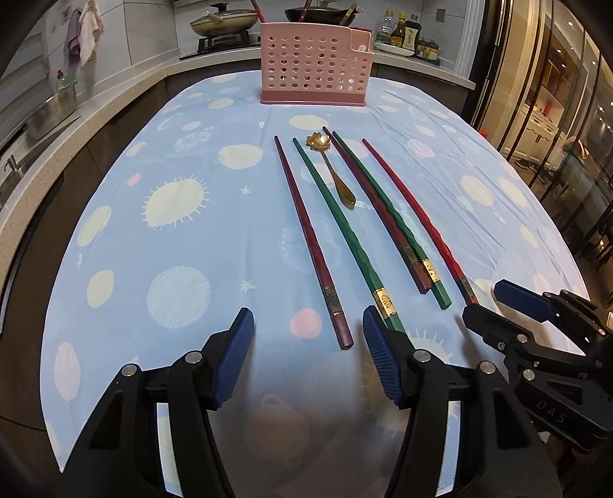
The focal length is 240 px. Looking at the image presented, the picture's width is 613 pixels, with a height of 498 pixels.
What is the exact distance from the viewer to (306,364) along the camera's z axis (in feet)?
0.395

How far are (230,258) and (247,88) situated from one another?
1.370 feet

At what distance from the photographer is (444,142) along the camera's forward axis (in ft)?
0.991

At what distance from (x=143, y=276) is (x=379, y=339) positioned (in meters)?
0.163

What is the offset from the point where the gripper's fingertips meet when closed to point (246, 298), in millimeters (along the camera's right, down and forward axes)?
(-38, -3, 12)

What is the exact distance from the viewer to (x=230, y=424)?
0.315 ft

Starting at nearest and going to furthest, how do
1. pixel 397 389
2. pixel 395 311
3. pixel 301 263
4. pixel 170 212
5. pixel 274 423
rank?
pixel 397 389
pixel 274 423
pixel 395 311
pixel 301 263
pixel 170 212

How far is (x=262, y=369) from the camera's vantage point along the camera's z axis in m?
0.117

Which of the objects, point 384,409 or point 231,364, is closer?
point 231,364

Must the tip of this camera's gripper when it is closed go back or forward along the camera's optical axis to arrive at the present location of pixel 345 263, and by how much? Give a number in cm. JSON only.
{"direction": "forward", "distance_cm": 3.1}

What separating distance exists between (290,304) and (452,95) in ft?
3.957

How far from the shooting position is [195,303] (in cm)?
13.7

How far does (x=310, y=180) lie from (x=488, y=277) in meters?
0.185

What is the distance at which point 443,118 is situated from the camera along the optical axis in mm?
381

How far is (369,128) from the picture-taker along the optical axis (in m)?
0.294

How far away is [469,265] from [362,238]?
98 millimetres

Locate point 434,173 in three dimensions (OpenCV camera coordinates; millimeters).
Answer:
(150, -88, 240)

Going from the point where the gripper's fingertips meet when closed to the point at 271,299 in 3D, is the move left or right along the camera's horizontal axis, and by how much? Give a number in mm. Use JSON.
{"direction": "left", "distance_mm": 22}

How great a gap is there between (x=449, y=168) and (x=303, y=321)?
267 millimetres

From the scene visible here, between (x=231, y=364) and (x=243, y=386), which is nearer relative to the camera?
(x=231, y=364)

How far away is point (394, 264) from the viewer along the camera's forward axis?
0.534ft

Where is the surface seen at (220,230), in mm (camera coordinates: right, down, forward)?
(-66, -14, 173)

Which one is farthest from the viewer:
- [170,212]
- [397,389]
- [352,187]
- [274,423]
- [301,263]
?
[352,187]

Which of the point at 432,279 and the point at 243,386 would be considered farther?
the point at 432,279

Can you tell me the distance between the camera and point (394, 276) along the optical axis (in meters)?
0.157

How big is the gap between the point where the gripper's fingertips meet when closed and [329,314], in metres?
0.017

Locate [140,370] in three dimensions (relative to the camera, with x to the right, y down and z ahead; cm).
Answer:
(-6.2, 4.5, 6.3)
